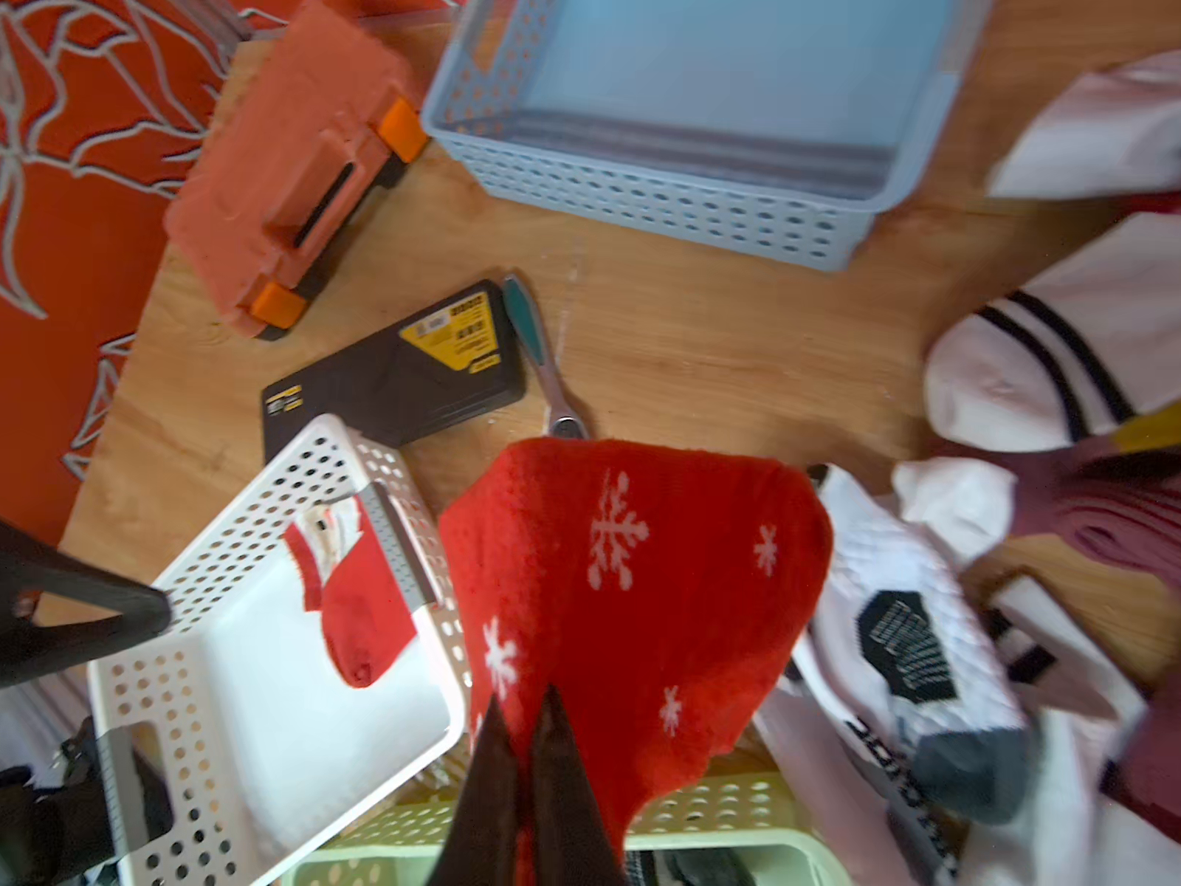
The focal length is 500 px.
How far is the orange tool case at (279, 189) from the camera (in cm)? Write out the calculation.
True span ≈ 26.0 cm
Endpoints: (206, 290), (384, 45)
Span in the image = sqrt((384 - 206)^2 + (290 - 45)^2) = 303 px
Distance = focal length * true span / span in the image = 500 * 26.0 / 303 = 42.9 cm
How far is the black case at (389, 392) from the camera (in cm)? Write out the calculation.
True span ≈ 9.4 cm
Endpoints: (367, 336), (409, 442)
Span in the image = sqrt((409 - 367)^2 + (442 - 336)^2) = 114 px
Distance = focal length * true span / span in the image = 500 * 9.4 / 114 = 41.2 cm
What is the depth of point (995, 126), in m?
0.281
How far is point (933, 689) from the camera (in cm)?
22.8
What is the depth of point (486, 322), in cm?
36.7
